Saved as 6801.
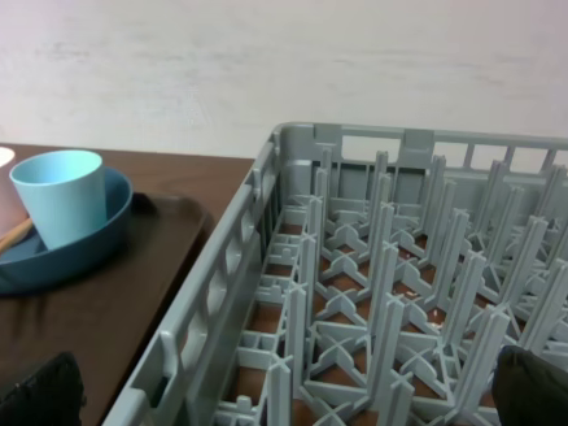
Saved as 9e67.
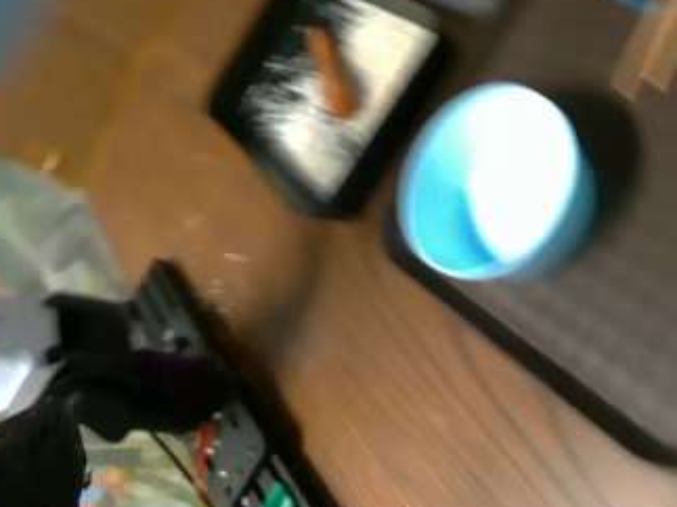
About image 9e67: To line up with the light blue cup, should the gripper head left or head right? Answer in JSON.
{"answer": "right"}

